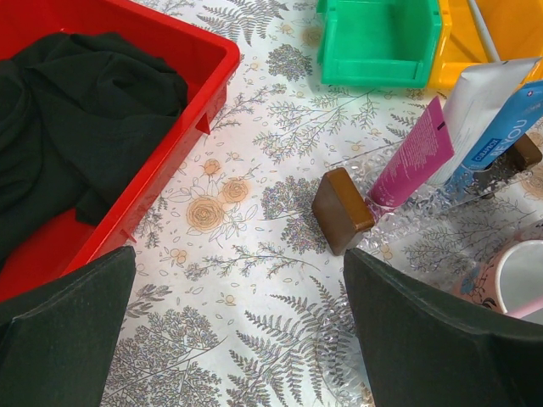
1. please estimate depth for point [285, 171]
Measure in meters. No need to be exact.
0.41 m.
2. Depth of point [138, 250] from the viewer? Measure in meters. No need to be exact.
0.36 m.
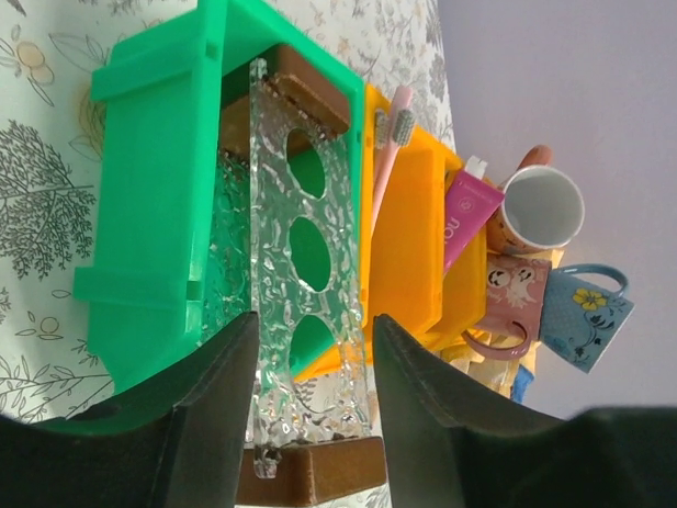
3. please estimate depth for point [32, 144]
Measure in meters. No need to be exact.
0.19 m.
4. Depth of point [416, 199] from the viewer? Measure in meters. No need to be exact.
0.38 m.
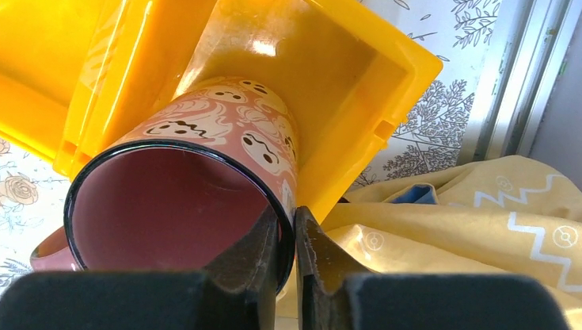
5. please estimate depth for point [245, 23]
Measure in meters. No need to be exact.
0.20 m.
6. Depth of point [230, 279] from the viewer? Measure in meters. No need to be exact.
0.07 m.
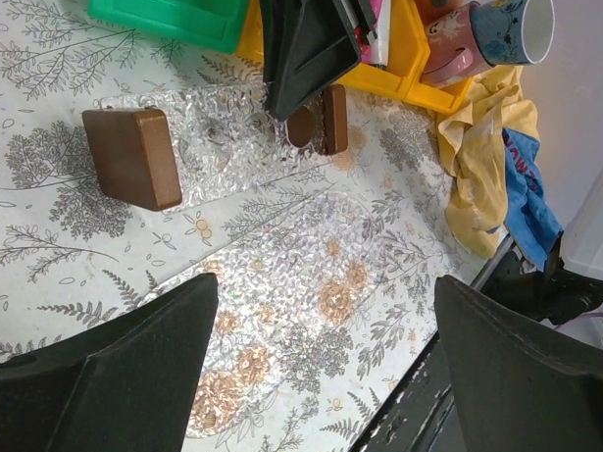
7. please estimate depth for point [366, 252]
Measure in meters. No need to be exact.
0.45 m.
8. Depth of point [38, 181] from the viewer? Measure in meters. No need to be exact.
0.29 m.
